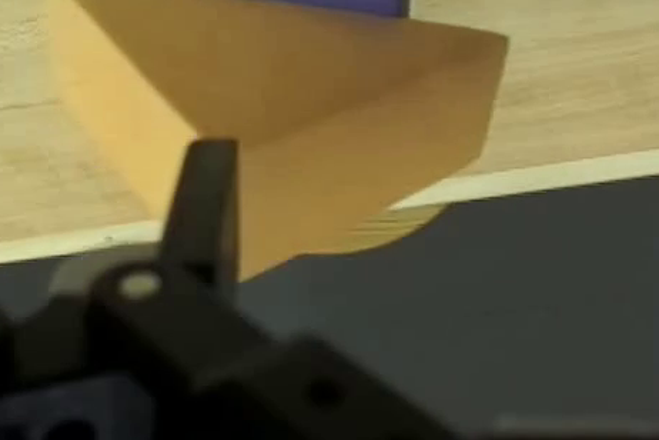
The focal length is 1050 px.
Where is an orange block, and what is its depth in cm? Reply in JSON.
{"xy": [350, 96], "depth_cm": 20.5}
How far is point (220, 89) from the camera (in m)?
0.202
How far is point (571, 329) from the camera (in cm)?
219.1
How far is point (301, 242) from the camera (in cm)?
21.5
